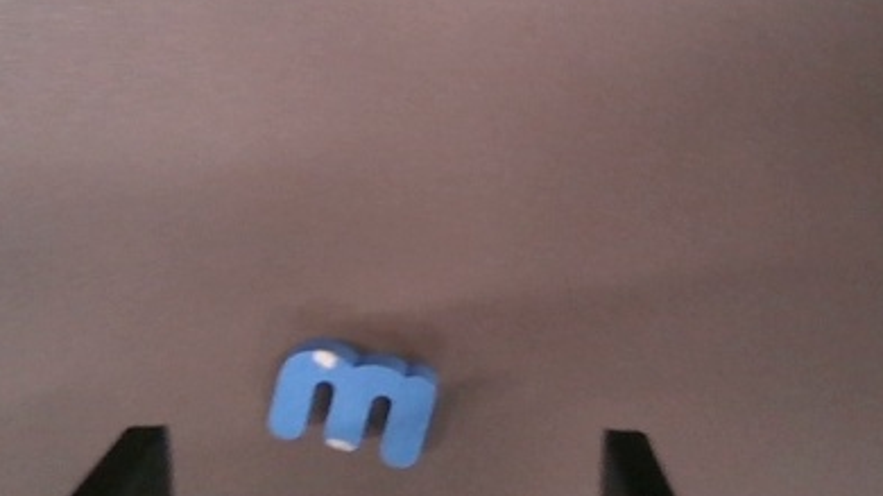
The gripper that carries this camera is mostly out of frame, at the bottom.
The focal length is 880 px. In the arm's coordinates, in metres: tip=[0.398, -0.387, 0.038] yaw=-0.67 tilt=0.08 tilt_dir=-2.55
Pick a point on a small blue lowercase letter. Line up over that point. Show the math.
Small blue lowercase letter: pixel (356, 408)
Where the gripper would land: (398, 402)
Error right in the picture ≈ -0.009 m
Error up in the picture ≈ -0.001 m
Picture right, in the arm's axes = (cos(yaw), sin(yaw)) = (cos(-0.67), sin(-0.67)) = (0.784, -0.621)
Picture up, in the arm's axes = (-sin(yaw), cos(yaw)) = (0.621, 0.784)
Move = error right × picture right + error up × picture up = -0.009 × (0.784, -0.621) + (-0.001) × (0.621, 0.784) = (-0.008, 0.005) m
Goal = tip + move = (0.398, -0.387) + (-0.008, 0.005) = (0.390, -0.382) m
Distance to move = √((-0.008)² + 0.005²) = 0.009 m
Lined up before moving (within 0.02 m)? 0.009 < 0.02, so yes
